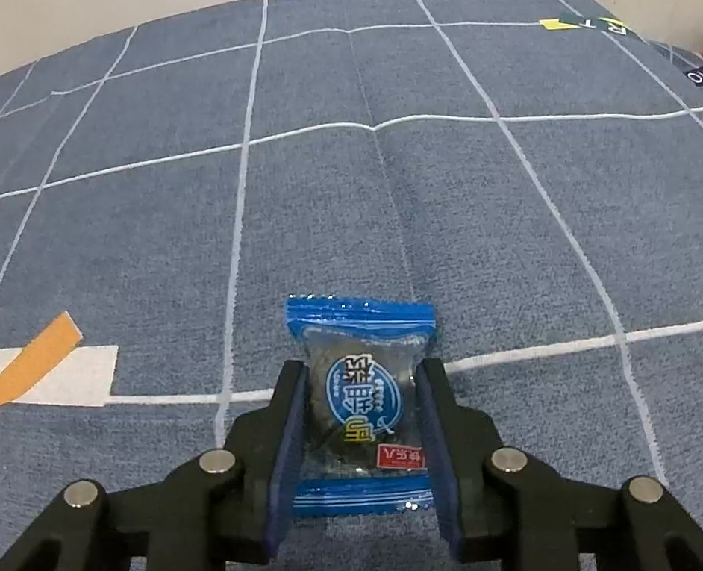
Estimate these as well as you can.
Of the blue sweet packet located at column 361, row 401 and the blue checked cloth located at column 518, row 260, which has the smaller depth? The blue sweet packet is closer.
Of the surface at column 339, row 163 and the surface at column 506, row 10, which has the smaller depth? The surface at column 339, row 163 is closer.
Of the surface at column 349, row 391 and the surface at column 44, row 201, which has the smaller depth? The surface at column 349, row 391 is closer.
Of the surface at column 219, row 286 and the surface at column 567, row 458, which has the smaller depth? The surface at column 567, row 458 is closer.
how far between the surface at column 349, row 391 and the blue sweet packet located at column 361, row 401 About 4 millimetres, straight-line.
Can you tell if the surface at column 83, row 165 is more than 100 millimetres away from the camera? Yes.
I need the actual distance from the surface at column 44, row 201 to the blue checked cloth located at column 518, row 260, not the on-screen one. 233 millimetres or so.
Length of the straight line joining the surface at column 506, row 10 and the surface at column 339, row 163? That's roughly 223 millimetres.
